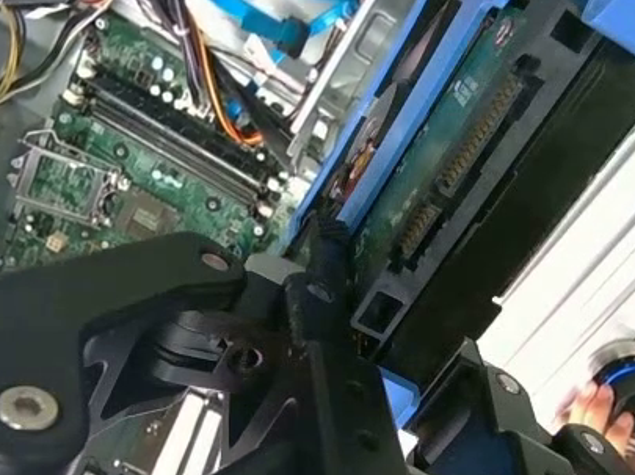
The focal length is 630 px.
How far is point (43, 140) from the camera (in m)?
0.433
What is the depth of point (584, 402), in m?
0.510
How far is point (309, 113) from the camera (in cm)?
30.0
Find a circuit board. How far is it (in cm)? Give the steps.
Position in the image: (427, 168)
Endpoints: (357, 290), (512, 41)
Span in pixels = √((512 - 357)² + (290 - 41)²) = 293 px
True span ≈ 5.4 cm
Distance = focal length · true span / span in pixels = 630 · 5.4 / 293 = 11.6 cm
